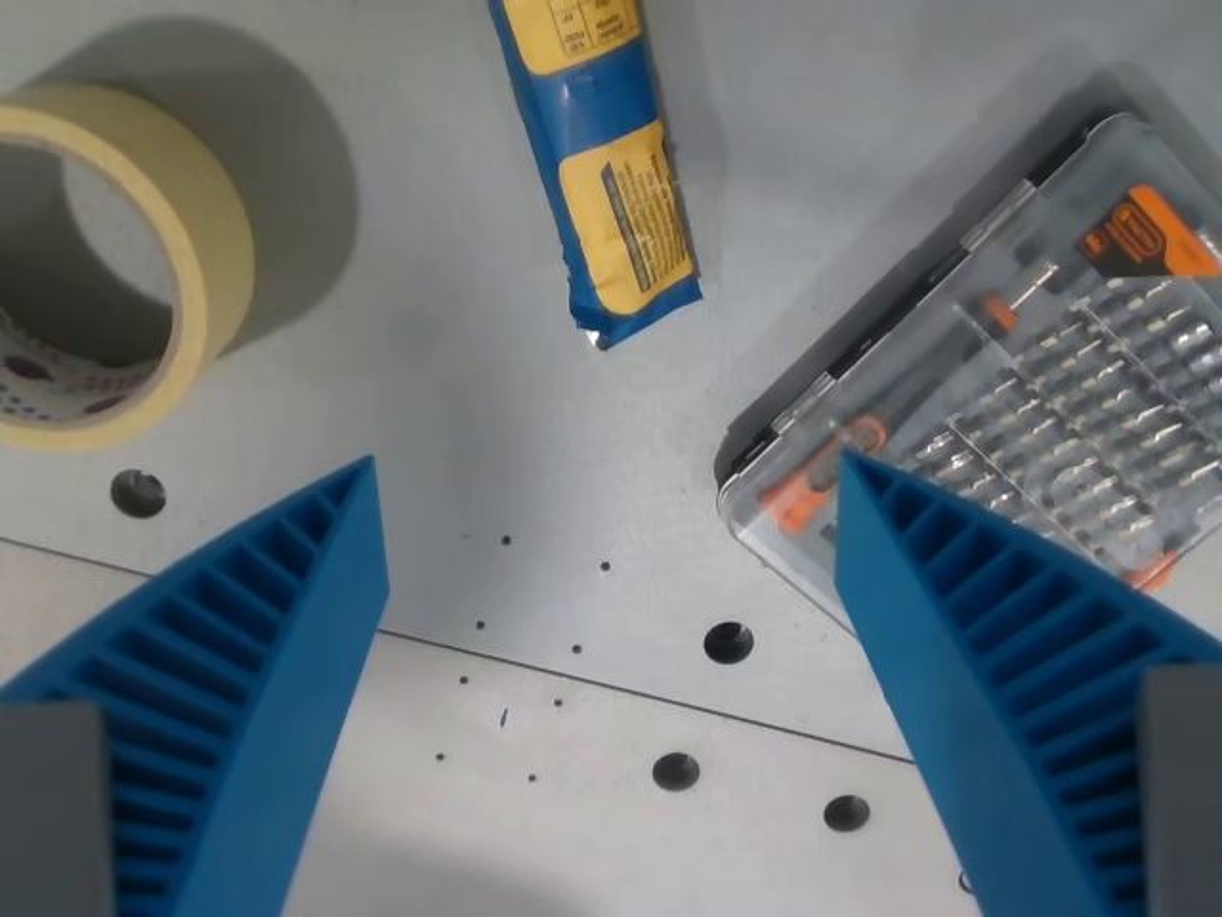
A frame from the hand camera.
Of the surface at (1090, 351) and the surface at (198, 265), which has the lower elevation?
The surface at (1090, 351).

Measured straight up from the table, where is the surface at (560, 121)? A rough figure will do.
~1 in.

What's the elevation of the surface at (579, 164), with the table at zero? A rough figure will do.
~1 in.

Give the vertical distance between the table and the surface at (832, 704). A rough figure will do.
~0 in.

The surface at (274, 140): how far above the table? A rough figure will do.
~0 in.

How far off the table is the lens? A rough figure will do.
~14 in.

